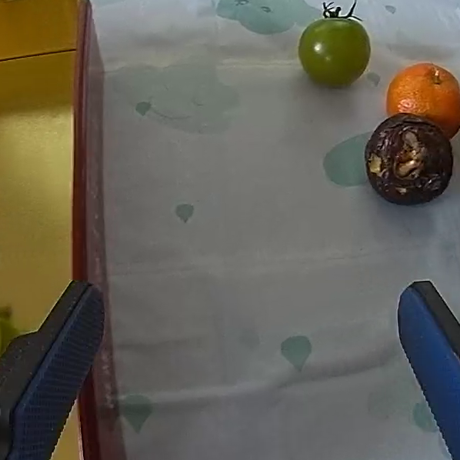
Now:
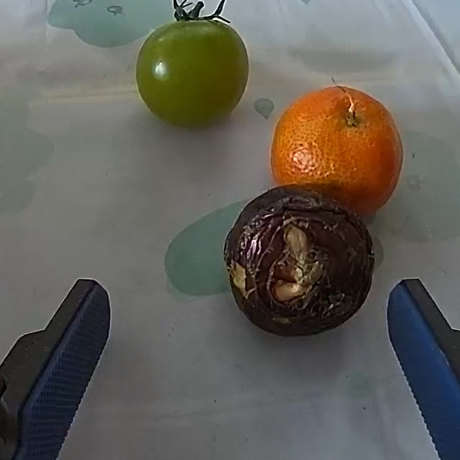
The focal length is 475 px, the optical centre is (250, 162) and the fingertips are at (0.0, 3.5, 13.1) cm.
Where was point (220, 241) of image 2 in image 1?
[360, 149]
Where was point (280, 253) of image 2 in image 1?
[401, 147]
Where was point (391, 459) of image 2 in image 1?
out of view
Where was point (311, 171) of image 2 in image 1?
[414, 109]
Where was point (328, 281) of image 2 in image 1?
[429, 163]
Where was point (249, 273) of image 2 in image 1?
[383, 159]
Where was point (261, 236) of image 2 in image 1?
[391, 137]
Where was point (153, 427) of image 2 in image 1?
[322, 266]
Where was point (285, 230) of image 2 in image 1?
[404, 133]
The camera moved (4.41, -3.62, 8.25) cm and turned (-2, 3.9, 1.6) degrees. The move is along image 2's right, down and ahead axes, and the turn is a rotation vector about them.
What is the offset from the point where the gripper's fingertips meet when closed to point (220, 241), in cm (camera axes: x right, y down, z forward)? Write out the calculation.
Same point in image 1: (360, 149)
Lens distortion: small
With the camera's turn undone = (360, 149) rotated by (2, -3.9, -1.6) degrees = (326, 130)
Shift in y = 130 - 241 = -111 px
Pixels from centre = 130 - 162 = -32 px
Depth = (focal length × move down - pixels from centre × move ahead) / shift = (475 × (-3.62) - (-32) × 8.25) / (-111) = (-1719.5 - (-264)) / (-111) = -1455.5 / (-111) = 13.1 cm
Right of the camera = (x - centre x) × depth / focal length = (220 - 250) × 13.1 / 475 = -0.8 cm
Down from the camera = (y - centre y) × depth / focal length = (241 - 162) × 13.1 / 475 = 2.2 cm
From the fingertips = (right, down, depth) - fingertips = (-0.8, 2.2, 13.1) - (0.0, 3.5, 13.1) = (-0.8, -1.3, 0.0) cm
If I closed now, would that point be between the fingertips? maybe
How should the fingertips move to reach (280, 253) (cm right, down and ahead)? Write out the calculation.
Same point in image 1: (401, 147)
Lens distortion: small
With the camera's turn undone = (401, 147) rotated by (2, -3.9, -1.6) degrees = (366, 127)
Shift in y = 127 - 253 = -126 px
Pixels from centre = 127 - 162 = -35 px
Depth = (focal length × move down - pixels from centre × move ahead) / shift = (475 × (-3.62) - (-35) × 8.25) / (-126) = (-1719.5 - (-288.75)) / (-126) = -1430.75 / (-126) = 11.4 cm
Right of the camera = (x - centre x) × depth / focal length = (280 - 250) × 11.4 / 475 = 0.7 cm
Down from the camera = (y - centre y) × depth / focal length = (253 - 162) × 11.4 / 475 = 2.2 cm
From the fingertips = (right, down, depth) - fingertips = (0.7, 2.2, 11.4) - (0.0, 3.5, 13.1) = (0.7, -1.3, -1.7) cm
If I closed now, would that point be between the fingertips? maybe
